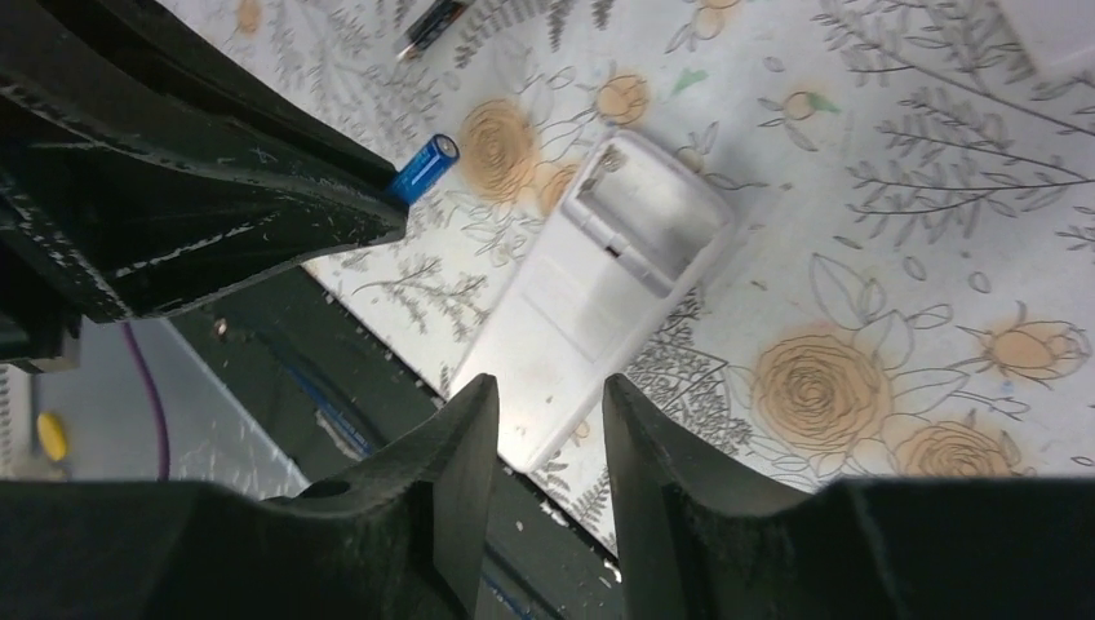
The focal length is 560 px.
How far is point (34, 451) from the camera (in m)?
0.626
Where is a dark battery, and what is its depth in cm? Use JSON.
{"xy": [416, 32], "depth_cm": 22.1}
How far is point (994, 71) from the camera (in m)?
0.139
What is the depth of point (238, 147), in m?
0.130
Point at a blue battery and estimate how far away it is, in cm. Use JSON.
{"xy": [439, 154], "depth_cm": 16.4}
